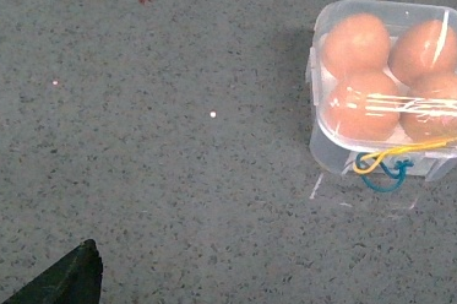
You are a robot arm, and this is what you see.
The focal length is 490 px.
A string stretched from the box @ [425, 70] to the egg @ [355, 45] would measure 4.6 centimeters.
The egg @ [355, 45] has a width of 4.3 centimeters.
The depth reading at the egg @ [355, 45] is 28.6 centimeters.
